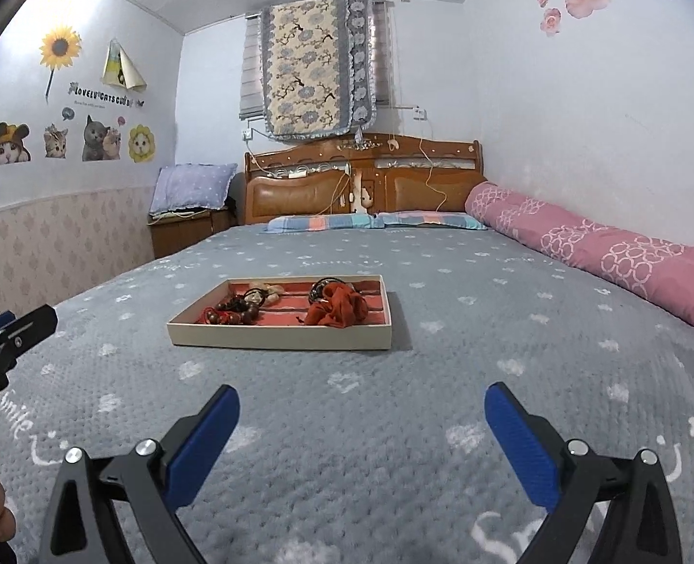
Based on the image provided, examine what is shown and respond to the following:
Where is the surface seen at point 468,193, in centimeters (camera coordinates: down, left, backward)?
(-61.8, -82.1, -186.7)

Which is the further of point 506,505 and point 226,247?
point 226,247

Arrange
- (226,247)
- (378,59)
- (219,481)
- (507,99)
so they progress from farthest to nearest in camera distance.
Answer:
(378,59)
(507,99)
(226,247)
(219,481)

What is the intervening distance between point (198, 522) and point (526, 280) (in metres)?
0.720

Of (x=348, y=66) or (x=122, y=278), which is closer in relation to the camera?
(x=122, y=278)

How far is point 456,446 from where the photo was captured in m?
0.198

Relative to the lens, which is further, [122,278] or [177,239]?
[177,239]

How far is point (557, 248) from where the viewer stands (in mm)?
835

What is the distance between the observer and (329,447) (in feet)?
0.696

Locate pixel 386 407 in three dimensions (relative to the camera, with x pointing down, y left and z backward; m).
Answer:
(0.117, -0.037, -0.260)

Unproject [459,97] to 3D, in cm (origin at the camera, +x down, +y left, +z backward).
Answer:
(-142.6, -83.1, -185.0)

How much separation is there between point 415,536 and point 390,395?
0.520ft

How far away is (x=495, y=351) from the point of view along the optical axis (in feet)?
1.097

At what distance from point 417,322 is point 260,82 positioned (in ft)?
7.616

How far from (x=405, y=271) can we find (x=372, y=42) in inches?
82.32

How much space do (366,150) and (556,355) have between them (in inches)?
79.08

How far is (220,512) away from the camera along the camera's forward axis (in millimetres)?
140

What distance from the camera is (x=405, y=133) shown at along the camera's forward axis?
6.517 feet

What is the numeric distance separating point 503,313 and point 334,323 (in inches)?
11.11

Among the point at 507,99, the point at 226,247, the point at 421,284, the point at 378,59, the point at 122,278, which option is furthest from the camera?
the point at 378,59

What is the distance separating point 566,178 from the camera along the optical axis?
997 millimetres

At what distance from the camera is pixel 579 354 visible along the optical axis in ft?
0.956

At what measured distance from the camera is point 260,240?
1.388m
